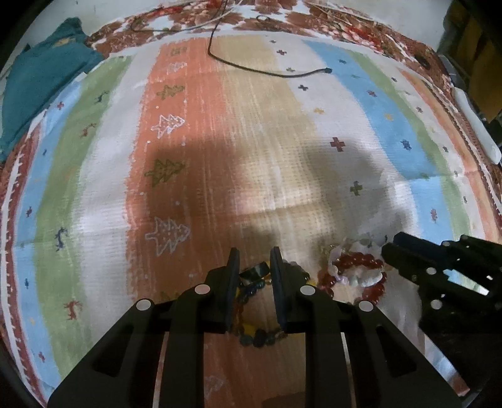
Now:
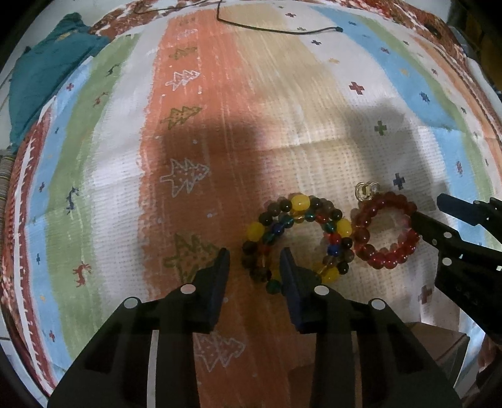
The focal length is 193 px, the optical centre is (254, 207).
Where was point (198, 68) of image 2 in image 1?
[183, 114]
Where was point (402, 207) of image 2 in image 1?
[369, 265]
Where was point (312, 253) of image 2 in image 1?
hidden
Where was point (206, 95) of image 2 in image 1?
[189, 149]
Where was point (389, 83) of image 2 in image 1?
[371, 133]
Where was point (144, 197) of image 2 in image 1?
[131, 252]
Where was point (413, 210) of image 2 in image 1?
[380, 267]
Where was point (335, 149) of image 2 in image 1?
[308, 214]
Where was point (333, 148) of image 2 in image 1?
[306, 213]
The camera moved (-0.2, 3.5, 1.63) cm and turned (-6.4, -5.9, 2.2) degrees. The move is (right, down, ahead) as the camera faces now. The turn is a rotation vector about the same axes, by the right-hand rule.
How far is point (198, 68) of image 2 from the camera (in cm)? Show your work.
Same point in image 1: (183, 114)
Lens distortion: too large to triangulate
Depth: about 18.0 cm
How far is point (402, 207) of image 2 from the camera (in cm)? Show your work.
Same point in image 1: (369, 265)
Lens distortion: too large to triangulate
Depth: about 13.7 cm
